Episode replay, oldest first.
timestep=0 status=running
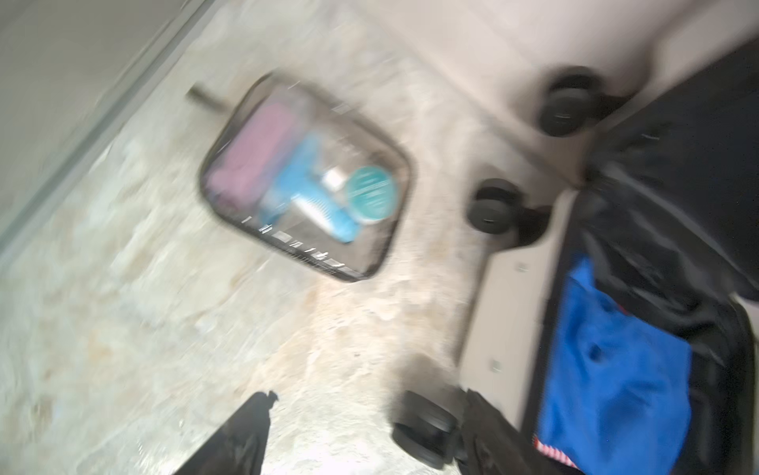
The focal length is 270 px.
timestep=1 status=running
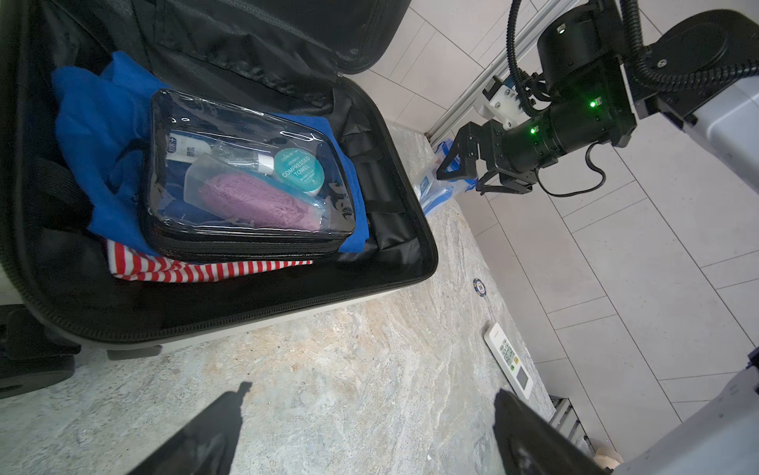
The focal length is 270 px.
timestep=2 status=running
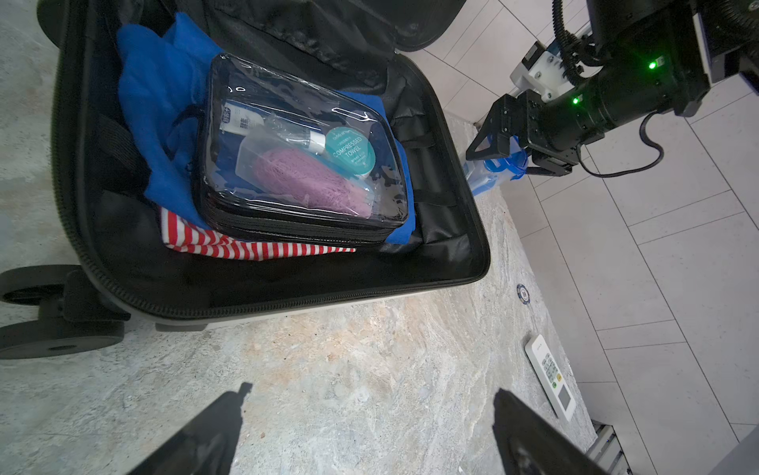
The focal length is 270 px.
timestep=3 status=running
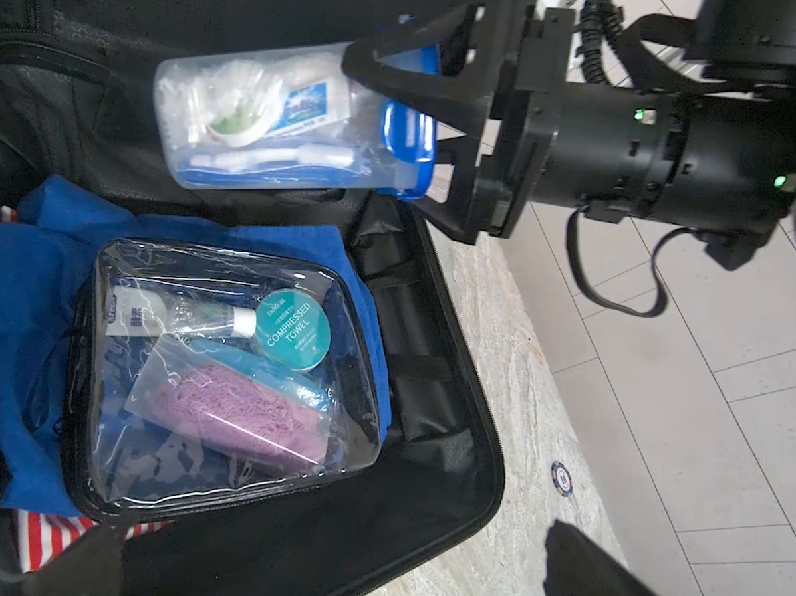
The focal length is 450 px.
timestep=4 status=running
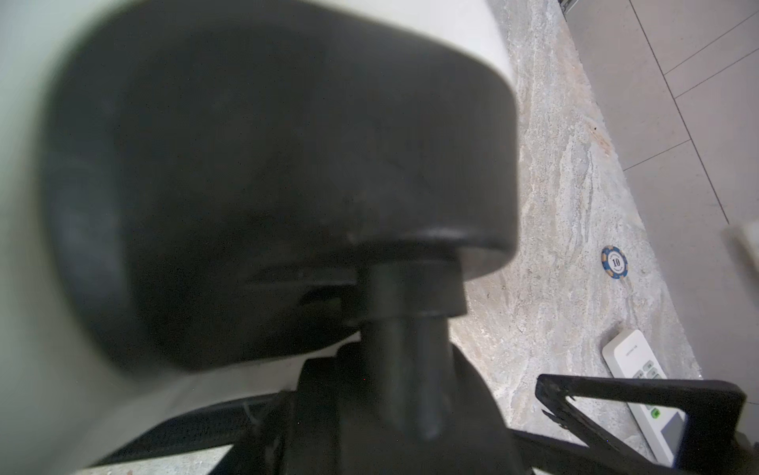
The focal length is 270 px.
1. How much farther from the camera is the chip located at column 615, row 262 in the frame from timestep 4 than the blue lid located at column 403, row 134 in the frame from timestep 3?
136 millimetres.
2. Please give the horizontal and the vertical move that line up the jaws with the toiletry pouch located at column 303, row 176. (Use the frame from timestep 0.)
64 millimetres left and 27 millimetres up.
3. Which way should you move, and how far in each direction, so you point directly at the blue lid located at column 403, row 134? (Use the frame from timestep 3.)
35 millimetres right and 54 millimetres up.
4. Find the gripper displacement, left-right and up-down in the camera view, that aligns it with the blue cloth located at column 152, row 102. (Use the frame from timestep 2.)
149 millimetres left and 91 millimetres up.
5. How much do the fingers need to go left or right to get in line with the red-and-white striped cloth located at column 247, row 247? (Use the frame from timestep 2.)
98 millimetres left.
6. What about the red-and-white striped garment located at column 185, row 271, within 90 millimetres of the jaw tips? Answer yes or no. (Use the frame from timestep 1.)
No.
